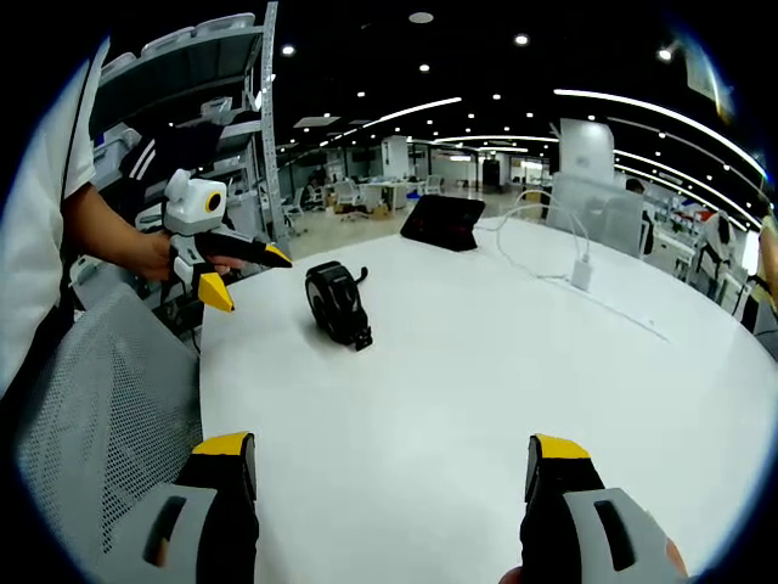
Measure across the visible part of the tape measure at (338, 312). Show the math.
Actual span ≈ 9.9 cm
Endpoints: (334, 261), (341, 344)
Span in the image = √((341 - 334)² + (344 - 261)²) = 83 px
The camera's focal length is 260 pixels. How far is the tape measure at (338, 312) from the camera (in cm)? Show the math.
Depth = focal length · actual span / span in the image = 260 · 9.9 / 83 = 31.0 cm
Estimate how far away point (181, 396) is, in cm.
20.7
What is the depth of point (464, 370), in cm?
24.8
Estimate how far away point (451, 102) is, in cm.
378.0
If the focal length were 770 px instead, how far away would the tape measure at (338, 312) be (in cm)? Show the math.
Depth = focal length · actual span / span in the image = 770 · 9.9 / 83 = 91.8 cm
